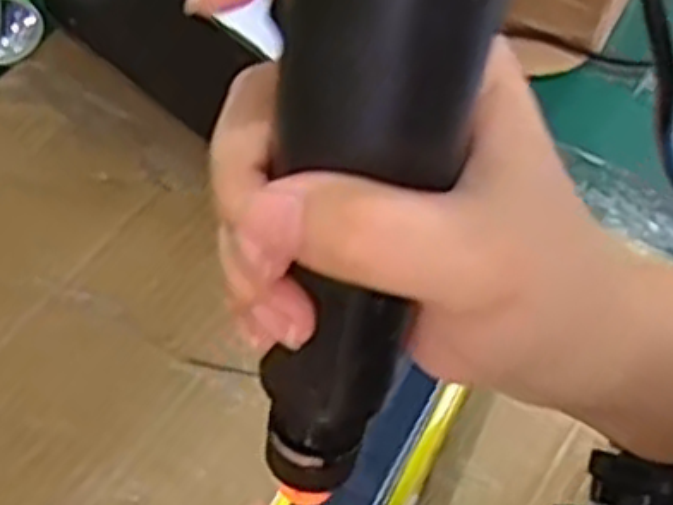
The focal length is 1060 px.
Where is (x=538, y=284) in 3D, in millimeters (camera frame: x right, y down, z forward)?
(40, 7, 218)

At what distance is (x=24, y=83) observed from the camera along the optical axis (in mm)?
529

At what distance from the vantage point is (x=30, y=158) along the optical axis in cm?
50.7

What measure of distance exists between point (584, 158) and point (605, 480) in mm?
218

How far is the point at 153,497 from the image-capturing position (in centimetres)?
39.4

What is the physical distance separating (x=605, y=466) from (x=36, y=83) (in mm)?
342

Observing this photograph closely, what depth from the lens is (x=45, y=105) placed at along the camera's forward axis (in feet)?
1.728

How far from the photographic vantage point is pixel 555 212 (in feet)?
0.750

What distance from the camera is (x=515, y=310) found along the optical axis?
0.223 metres

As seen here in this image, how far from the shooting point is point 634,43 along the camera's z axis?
54.3 centimetres

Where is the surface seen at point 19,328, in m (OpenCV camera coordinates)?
(-0.134, 0.032, 0.436)

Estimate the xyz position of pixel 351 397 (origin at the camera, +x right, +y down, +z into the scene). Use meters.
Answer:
(0.003, 0.037, 0.269)

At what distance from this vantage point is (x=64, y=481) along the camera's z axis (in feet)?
1.288

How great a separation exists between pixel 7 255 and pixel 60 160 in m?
0.063

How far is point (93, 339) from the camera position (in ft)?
1.427
